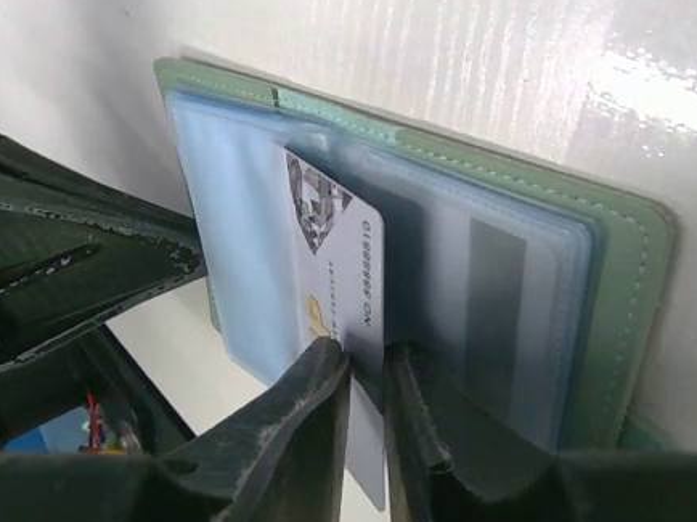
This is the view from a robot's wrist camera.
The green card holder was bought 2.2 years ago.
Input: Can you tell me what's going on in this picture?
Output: Dark gripper jaws are holding a white printed card over an open green card holder with clear plastic sleeves on a shiny white surface.
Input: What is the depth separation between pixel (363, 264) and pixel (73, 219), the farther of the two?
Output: 6.8 cm
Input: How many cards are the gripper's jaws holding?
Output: The jaws are holding one card.
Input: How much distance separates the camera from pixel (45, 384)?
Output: 41.8 cm
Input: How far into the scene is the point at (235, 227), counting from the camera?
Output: 18.3 cm
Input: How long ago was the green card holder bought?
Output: It was bought 2.2 years ago.
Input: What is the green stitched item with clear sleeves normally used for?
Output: Holding cards
